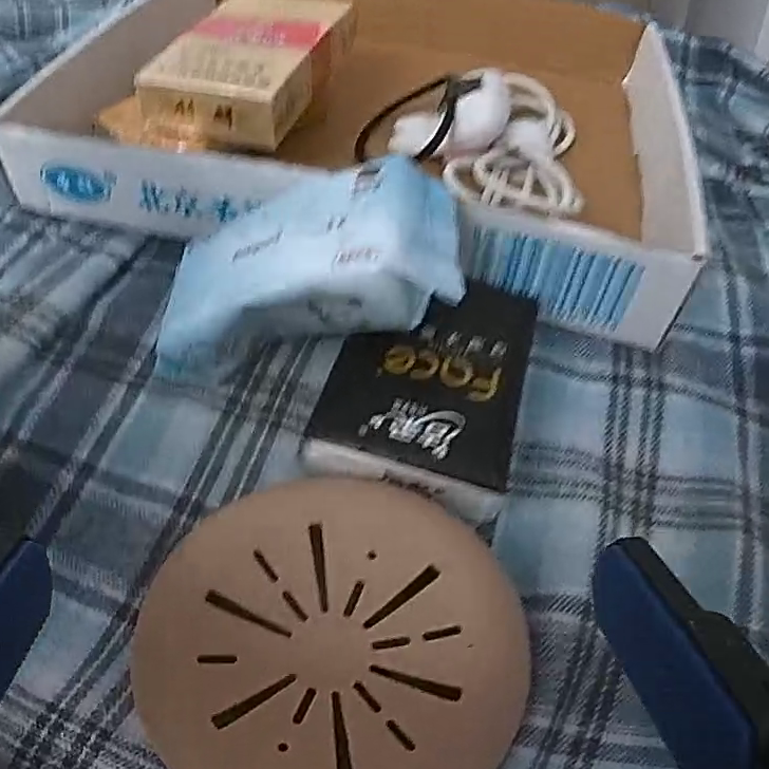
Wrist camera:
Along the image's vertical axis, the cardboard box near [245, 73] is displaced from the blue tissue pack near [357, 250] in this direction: up.
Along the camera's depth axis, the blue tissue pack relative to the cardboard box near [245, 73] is closer.
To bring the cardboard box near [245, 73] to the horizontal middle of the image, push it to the right.
